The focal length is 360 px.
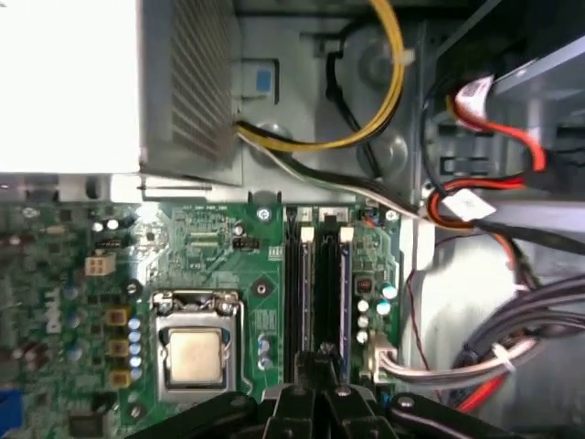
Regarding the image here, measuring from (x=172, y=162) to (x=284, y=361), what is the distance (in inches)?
6.32

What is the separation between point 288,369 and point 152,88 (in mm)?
181

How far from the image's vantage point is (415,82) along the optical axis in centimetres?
21.3

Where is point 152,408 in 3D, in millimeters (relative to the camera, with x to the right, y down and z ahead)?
(-84, 111, 216)

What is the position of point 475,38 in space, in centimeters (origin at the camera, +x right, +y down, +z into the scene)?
(8.4, -8.5, 16.4)

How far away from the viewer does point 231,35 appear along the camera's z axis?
0.587 feet

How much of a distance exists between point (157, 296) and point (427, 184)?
0.559ft

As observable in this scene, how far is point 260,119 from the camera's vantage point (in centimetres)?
21.5

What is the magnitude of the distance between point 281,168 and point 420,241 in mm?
94

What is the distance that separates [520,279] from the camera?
17.3cm

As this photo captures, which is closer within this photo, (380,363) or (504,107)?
(504,107)

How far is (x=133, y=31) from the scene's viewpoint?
0.062 m

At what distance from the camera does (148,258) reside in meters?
0.209

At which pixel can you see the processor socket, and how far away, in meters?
(194, 351), 0.208 meters

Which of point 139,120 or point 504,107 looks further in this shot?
point 504,107

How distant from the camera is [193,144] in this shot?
101 millimetres

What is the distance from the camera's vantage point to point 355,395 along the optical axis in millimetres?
104
